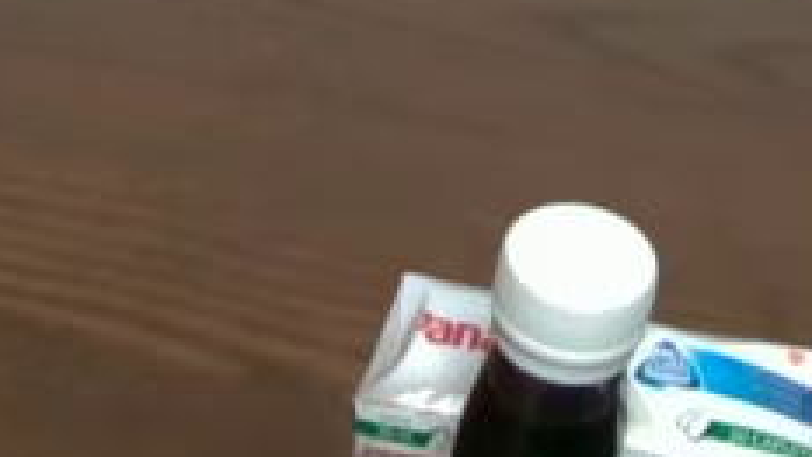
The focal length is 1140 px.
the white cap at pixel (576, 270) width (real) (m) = 0.03
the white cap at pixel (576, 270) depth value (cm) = 21
